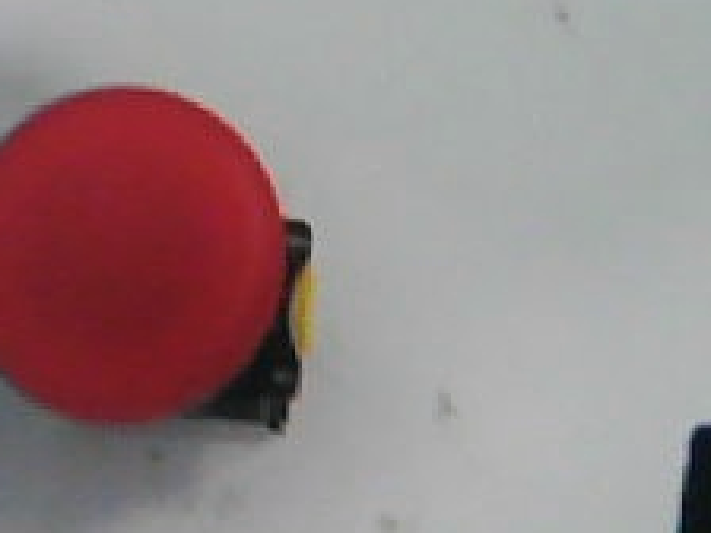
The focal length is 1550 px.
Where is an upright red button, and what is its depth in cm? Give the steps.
Pixel: (122, 258)
Opposite edges: (130, 423), (137, 87)
Size in pixels = √((137 - 130)² + (423 - 87)²) = 336 px
Physical size ≈ 4.0 cm
Depth = focal length · physical size / size in pixels = 1550 · 4.0 / 336 = 18.5 cm
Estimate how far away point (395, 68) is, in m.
0.265
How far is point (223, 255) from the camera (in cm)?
18.3
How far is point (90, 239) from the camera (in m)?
0.184
